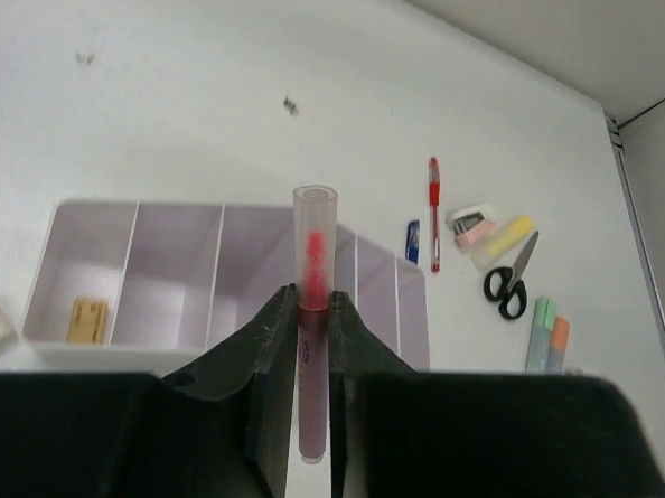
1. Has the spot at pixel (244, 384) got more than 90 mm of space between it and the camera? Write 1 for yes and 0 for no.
0
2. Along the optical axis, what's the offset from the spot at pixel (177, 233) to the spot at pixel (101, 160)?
55 mm
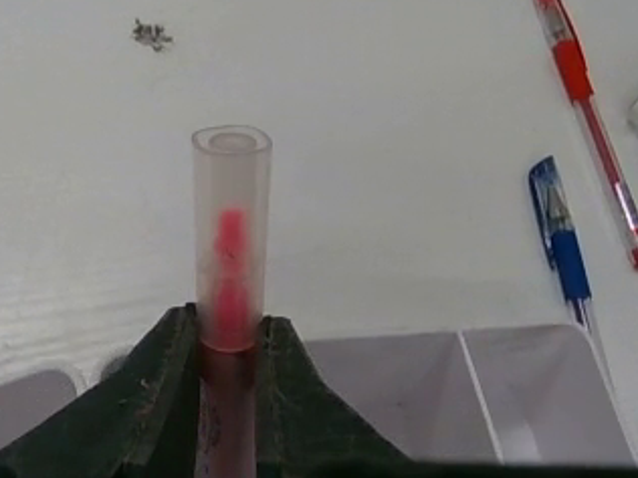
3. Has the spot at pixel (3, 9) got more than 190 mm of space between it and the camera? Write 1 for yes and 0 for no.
1
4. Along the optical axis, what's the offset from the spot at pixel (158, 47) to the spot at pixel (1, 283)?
-54 mm
